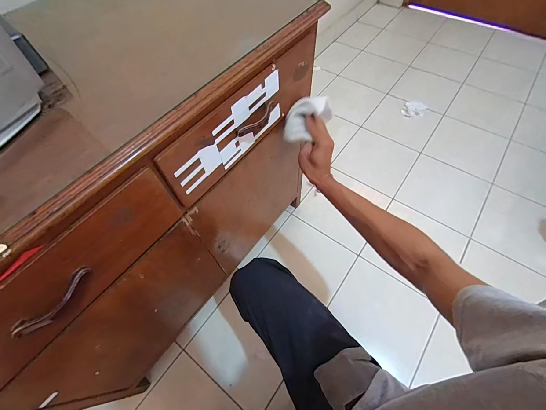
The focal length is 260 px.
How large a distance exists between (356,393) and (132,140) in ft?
1.740

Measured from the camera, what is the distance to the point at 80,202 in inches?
10.86

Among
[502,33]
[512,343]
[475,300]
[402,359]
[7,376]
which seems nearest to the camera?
[512,343]

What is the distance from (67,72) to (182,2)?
267mm

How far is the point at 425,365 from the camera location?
740mm

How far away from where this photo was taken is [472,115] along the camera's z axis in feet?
4.377

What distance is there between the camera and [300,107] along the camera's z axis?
0.551 metres

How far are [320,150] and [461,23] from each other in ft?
6.027

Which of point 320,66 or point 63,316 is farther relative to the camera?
point 320,66

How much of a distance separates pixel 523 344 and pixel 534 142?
4.547ft

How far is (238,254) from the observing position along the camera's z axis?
2.551 ft

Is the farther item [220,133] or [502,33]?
[502,33]

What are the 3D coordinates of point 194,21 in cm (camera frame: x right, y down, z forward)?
(-14.5, -34.0, 47.4)

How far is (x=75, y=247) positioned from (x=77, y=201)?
0.246ft

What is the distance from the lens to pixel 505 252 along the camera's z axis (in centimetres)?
102.9

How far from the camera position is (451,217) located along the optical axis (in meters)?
1.031

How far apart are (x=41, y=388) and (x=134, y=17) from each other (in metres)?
0.646

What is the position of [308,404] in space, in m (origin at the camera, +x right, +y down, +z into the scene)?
(0.066, 0.371, 0.475)

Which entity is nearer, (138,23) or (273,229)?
(138,23)

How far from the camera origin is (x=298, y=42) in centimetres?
45.8

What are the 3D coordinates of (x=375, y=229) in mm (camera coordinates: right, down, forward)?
(192, 46, 477)

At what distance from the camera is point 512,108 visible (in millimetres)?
1237

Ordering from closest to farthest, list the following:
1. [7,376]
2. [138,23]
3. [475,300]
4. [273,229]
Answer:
[475,300]
[7,376]
[138,23]
[273,229]
